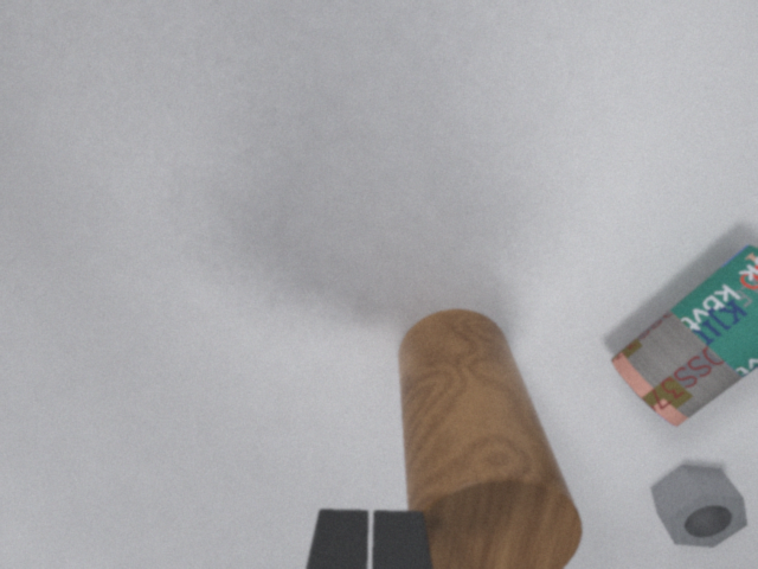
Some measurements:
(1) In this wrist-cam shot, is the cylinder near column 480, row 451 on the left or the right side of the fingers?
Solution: I'm going with right.
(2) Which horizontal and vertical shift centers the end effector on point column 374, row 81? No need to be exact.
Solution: About 0 millimetres right and 79 millimetres up.
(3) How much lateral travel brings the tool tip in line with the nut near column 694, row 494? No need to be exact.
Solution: Close to 111 millimetres right.
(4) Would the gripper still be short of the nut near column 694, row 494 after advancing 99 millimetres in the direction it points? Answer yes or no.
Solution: No
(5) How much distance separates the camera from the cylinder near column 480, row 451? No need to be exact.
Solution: Depth: 108 millimetres.
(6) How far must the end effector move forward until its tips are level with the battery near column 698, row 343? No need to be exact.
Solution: 53 millimetres from the fingertips.
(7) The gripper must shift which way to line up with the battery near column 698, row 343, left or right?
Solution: My answer: right.
